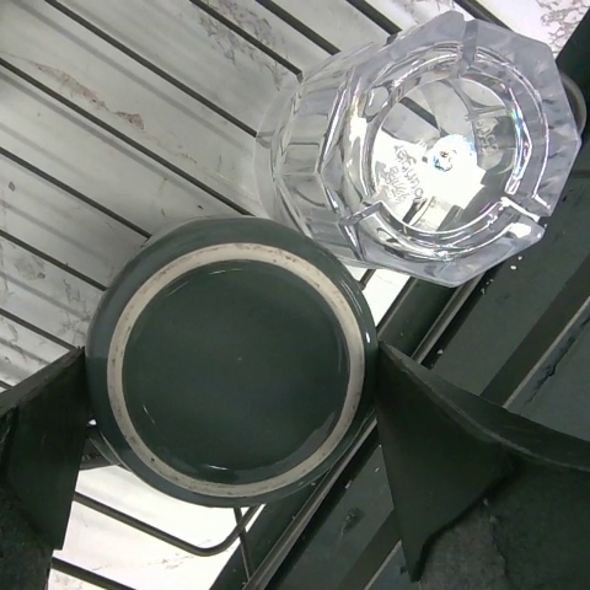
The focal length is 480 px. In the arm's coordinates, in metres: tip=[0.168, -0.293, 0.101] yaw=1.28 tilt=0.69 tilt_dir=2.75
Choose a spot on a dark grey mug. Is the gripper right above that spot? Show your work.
Dark grey mug: pixel (231, 347)
Where the gripper would land: (235, 356)
Error right in the image: about -0.002 m
Error up in the image: about 0.010 m
Image right, in the arm's axes = (cos(yaw), sin(yaw)) = (cos(1.28), sin(1.28)) = (0.287, 0.958)
Image up, in the arm's axes = (-sin(yaw), cos(yaw)) = (-0.958, 0.287)
Move = error right * image right + error up * image up = -0.002 * (0.287, 0.958) + 0.010 * (-0.958, 0.287) = (-0.010, 0.001) m
Target = tip + move = (0.168, -0.293) + (-0.010, 0.001) = (0.158, -0.292) m
Distance to move = sqrt((-0.010)^2 + 0.001^2) = 0.010 m
Lined up (within 0.02 m)? 0.010 < 0.02, so yes
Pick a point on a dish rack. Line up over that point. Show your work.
Dish rack: pixel (108, 116)
Where the gripper would land: (235, 356)
Error right in the image: about -0.050 m
Error up in the image: about 0.085 m
Image right, in the arm's axes = (cos(yaw), sin(yaw)) = (cos(1.28), sin(1.28)) = (0.287, 0.958)
Image up, in the arm's axes = (-sin(yaw), cos(yaw)) = (-0.958, 0.287)
Move = error right * image right + error up * image up = -0.050 * (0.287, 0.958) + 0.085 * (-0.958, 0.287) = (-0.096, -0.024) m
Target = tip + move = (0.168, -0.293) + (-0.096, -0.024) = (0.072, -0.317) m
Distance to move = sqrt((-0.096)^2 + (-0.024)^2) = 0.099 m
Lined up before moving (within 0.02 m)? 0.099 >= 0.02, so no
